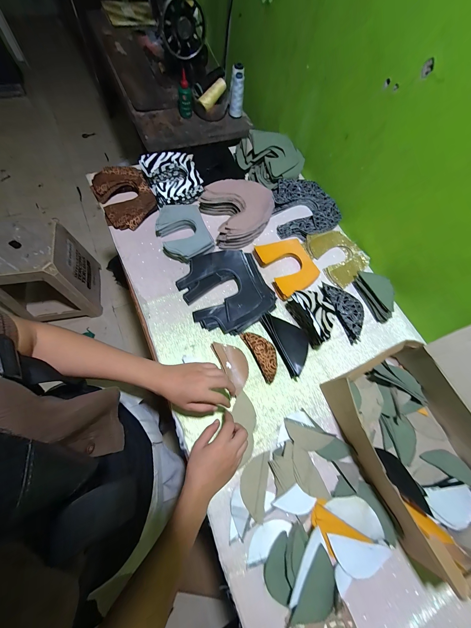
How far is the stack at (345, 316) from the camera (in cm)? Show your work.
Opposite edges: (322, 282), (356, 342)
Physical span: about 16.9 cm
Span in pixels = sqrt((356 - 322)^2 + (342 - 282)^2) = 69 px
Focal length: about 240 px
Depth = focal length * physical span / span in pixels = 240 * 16.9 / 69 = 58.8 cm
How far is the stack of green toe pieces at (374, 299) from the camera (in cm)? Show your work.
Opposite edges: (360, 271), (390, 318)
Physical span: about 13.9 cm
Span in pixels = sqrt((390 - 360)^2 + (318 - 271)^2) = 56 px
Depth = focal length * physical span / span in pixels = 240 * 13.9 / 56 = 59.6 cm
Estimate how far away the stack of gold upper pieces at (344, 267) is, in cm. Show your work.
Opposite edges: (307, 236), (351, 283)
Physical span: about 17.4 cm
Span in pixels = sqrt((351 - 307)^2 + (283 - 236)^2) = 64 px
Depth = focal length * physical span / span in pixels = 240 * 17.4 / 64 = 65.2 cm
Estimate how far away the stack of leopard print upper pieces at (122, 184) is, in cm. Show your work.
Opposite edges: (107, 167), (135, 229)
Physical span: about 18.5 cm
Span in pixels = sqrt((135 - 107)^2 + (229 - 167)^2) = 68 px
Depth = focal length * physical span / span in pixels = 240 * 18.5 / 68 = 65.3 cm
